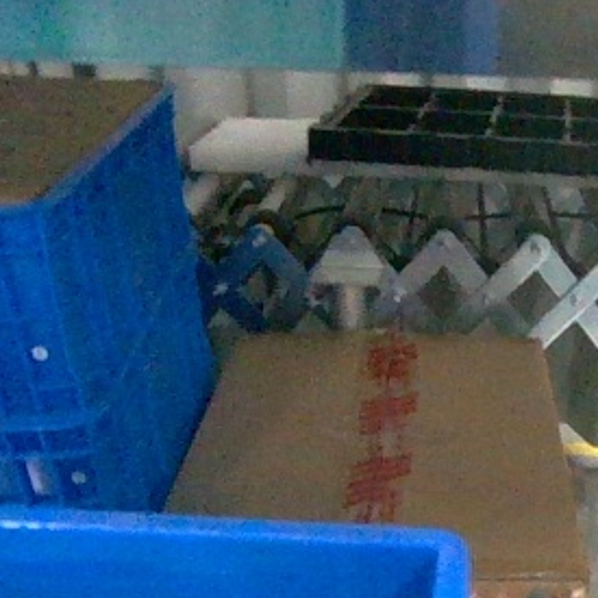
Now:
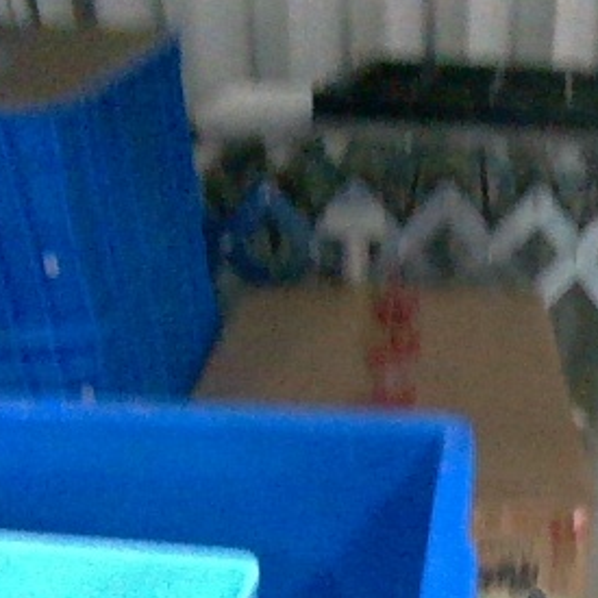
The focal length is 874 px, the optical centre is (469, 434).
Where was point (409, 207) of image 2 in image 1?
[406, 250]
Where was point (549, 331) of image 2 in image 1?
[545, 379]
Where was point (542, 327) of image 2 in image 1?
[539, 377]
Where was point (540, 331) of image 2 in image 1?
[537, 383]
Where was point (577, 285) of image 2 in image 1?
[575, 324]
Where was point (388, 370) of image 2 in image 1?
[384, 427]
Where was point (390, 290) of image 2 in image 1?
[387, 341]
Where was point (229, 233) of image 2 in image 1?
[223, 276]
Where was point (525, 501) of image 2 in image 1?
[523, 574]
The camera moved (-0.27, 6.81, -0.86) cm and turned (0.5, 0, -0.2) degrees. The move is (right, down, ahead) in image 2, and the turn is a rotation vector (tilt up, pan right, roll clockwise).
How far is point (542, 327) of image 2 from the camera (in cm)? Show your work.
In image 1: (539, 377)
Lens distortion: small
Corrected for the turn = (539, 377) rotated by (-0.5, 0, 0.2) degrees = (539, 385)
Disparity in y = 385 - 327 = 58 px
Pixels from centre = 385 - 434 = -49 px
Depth = (focal length * move down - pixels from centre * move ahead) / disparity = (874 * 6.81 - (-49) * (-0.86)) / 58 = (5951.94 - 42.14) / 58 = 5909.8 / 58 = 101.9 cm
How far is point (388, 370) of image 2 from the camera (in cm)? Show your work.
In image 1: (384, 427)
Lens distortion: small
Corrected for the turn = (384, 427) rotated by (-0.5, 0, 0.2) degrees = (384, 434)
Disparity in y = 434 - 370 = 64 px
Pixels from centre = 434 - 434 = 0 px
Depth = (focal length * move down - pixels from centre * move ahead) / disparity = (874 * 6.81 - 0 * (-0.86)) / 64 = (5951.94 - 0) / 64 = 5951.94 / 64 = 93.0 cm
